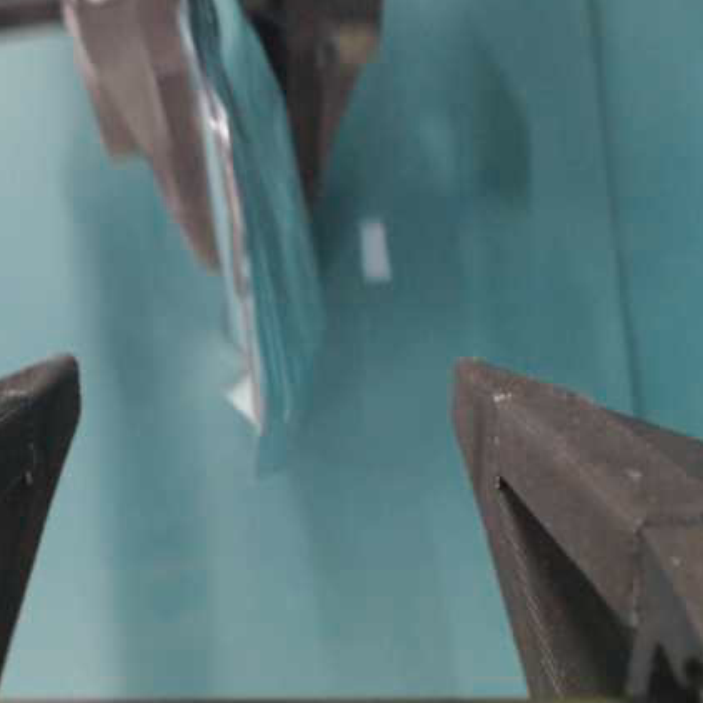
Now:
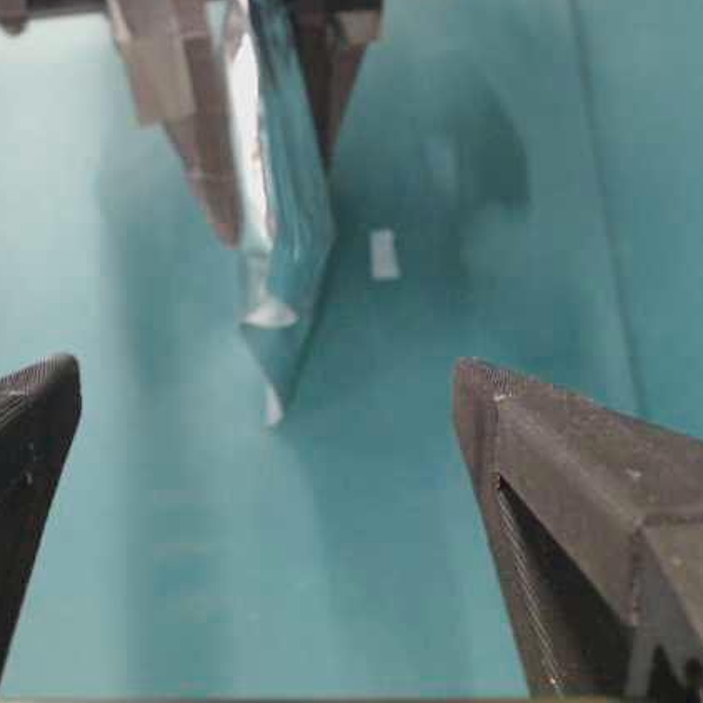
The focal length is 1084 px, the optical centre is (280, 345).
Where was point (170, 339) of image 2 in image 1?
[149, 347]
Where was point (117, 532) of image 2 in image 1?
[101, 553]
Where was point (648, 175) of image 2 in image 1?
[659, 155]
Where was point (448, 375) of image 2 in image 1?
[442, 380]
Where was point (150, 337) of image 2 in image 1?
[128, 346]
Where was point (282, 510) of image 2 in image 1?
[270, 526]
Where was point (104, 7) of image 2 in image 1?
[61, 24]
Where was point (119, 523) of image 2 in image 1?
[102, 544]
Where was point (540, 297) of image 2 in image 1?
[539, 293]
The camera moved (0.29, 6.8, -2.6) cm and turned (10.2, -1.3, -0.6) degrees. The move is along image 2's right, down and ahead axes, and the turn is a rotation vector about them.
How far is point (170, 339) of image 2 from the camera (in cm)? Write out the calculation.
In image 1: (149, 347)
Lens distortion: small
Without the rotation = (149, 347) rotated by (-10.2, 1.3, 0.6) degrees = (171, 541)
Parallax in y = 541 - 339 = 202 px
Pixels from centre = 541 - 345 = 196 px
Depth = (focal length · move down - pixels from centre · move ahead) / parallax = (1084 · 6.8 - 196 · (-2.6)) / 202 = (7371.2 - (-509.6)) / 202 = 7880.8 / 202 = 39.0 cm
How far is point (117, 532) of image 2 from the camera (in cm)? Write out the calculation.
In image 1: (101, 553)
Lens distortion: small
Without the rotation = (101, 553) rotated by (-10.2, 1.3, 0.6) degrees = (114, 759)
Parallax in y = 759 - 532 = 227 px
Pixels from centre = 759 - 345 = 414 px
Depth = (focal length · move down - pixels from centre · move ahead) / parallax = (1084 · 6.8 - 414 · (-2.6)) / 227 = (7371.2 - (-1076.4)) / 227 = 8447.6 / 227 = 37.2 cm
